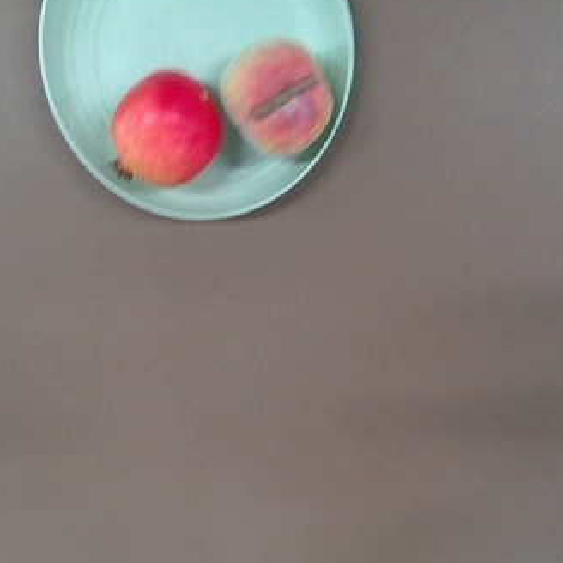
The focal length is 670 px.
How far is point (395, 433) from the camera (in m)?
0.60
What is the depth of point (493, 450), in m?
0.61
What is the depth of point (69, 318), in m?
0.57
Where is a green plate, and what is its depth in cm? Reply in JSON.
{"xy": [121, 19], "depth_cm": 48.7}
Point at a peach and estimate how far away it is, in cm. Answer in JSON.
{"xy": [277, 96], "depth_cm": 44.7}
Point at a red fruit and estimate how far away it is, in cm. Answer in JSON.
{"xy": [167, 122], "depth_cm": 45.0}
